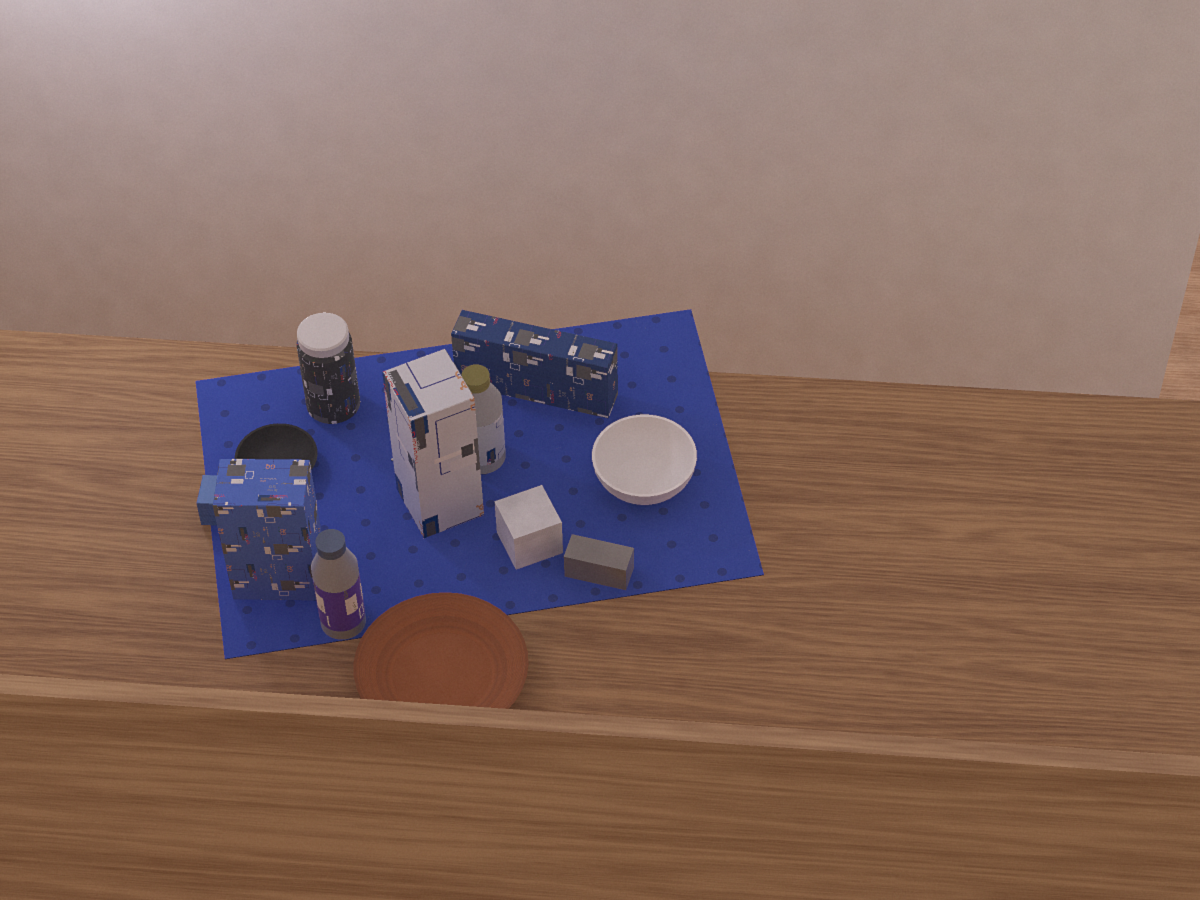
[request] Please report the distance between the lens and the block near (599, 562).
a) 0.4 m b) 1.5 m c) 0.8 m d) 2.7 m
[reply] d
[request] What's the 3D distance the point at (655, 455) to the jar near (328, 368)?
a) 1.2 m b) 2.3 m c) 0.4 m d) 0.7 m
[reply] c
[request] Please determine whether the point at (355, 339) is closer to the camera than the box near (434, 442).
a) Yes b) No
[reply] b
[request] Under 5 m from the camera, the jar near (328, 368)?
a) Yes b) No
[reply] a
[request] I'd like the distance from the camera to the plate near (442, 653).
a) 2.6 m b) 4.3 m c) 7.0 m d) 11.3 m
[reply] a
